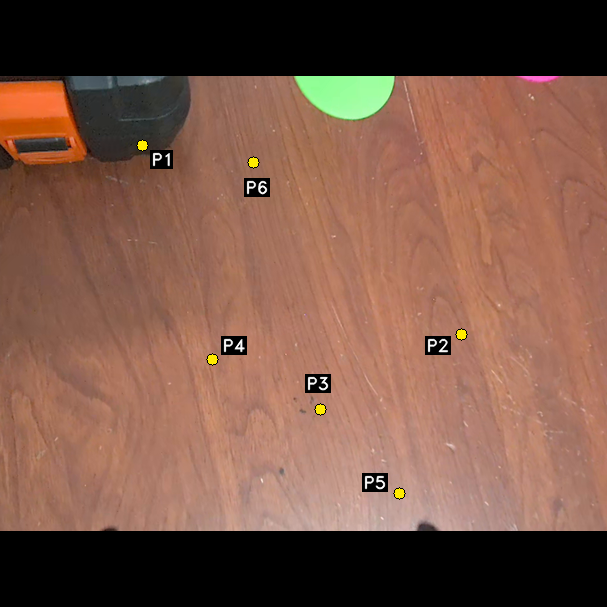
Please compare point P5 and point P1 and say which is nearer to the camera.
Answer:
point P1
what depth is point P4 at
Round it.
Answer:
23cm
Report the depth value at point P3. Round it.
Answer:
25cm
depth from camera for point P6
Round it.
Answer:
26cm
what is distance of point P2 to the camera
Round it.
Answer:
28cm
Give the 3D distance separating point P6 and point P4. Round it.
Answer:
12cm
